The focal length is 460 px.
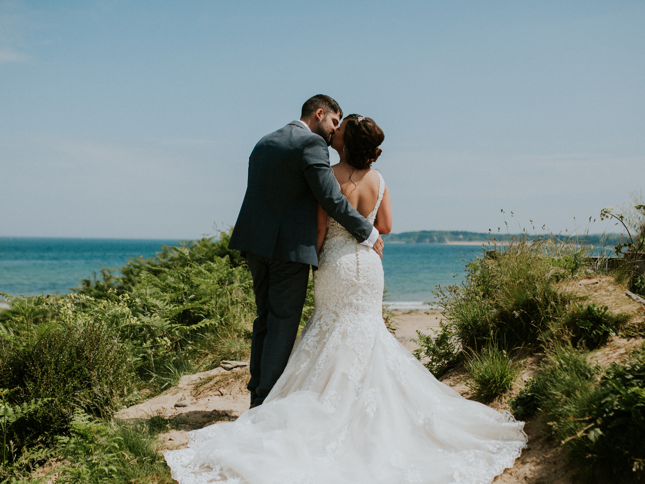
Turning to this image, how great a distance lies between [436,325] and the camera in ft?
39.8

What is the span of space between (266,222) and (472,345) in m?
2.85

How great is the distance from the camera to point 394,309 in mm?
18515

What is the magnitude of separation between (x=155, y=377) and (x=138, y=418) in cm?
156

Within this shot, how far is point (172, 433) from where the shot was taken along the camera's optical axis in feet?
13.4

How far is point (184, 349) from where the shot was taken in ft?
22.0

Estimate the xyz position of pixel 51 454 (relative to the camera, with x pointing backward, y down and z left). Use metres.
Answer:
(-3.91, 1.77, 2.26)

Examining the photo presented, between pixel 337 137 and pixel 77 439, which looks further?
pixel 337 137

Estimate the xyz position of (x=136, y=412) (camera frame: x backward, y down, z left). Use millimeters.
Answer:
(-4744, 1737, 1894)

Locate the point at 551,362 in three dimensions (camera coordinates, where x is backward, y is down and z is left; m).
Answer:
(-3.83, 1.01, -1.92)

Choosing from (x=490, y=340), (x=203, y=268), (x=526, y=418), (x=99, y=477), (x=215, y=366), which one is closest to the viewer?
(x=99, y=477)

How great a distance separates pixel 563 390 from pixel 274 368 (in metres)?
2.28

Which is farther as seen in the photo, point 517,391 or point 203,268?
point 203,268

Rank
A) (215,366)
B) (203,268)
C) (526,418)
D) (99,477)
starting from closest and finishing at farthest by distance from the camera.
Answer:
(99,477)
(526,418)
(215,366)
(203,268)

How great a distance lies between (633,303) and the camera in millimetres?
4423

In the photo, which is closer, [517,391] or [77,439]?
[77,439]

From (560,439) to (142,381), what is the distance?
188 inches

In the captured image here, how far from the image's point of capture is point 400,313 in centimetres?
1618

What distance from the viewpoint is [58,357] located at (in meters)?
4.40

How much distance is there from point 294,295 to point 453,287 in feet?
8.43

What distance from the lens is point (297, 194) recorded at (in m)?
3.98

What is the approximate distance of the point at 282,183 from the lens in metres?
3.93

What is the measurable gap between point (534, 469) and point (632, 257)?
3915mm
